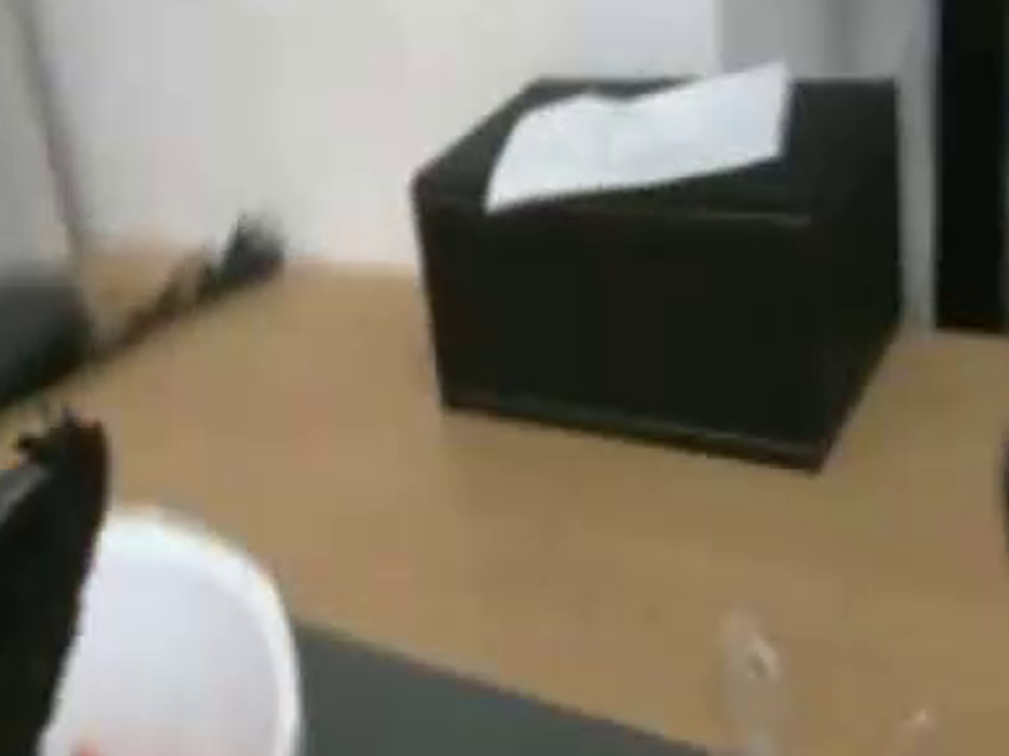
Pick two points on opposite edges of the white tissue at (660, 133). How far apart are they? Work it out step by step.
Actual size ≈ 13.0 cm
Edges: (499, 160), (785, 113)
Size in the image = √((785 − 499)² + (160 − 113)²) = 290 px
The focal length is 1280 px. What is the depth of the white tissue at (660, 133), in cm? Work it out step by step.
Depth = focal length × actual size / size in the image = 1280 × 13.0 / 290 = 57.4 cm
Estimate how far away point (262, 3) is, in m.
0.815
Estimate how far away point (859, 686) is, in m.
0.451
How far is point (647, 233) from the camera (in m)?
0.544
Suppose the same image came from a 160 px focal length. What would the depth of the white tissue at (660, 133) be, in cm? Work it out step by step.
Depth = focal length × actual size / size in the image = 160 × 13.0 / 290 = 7.2 cm
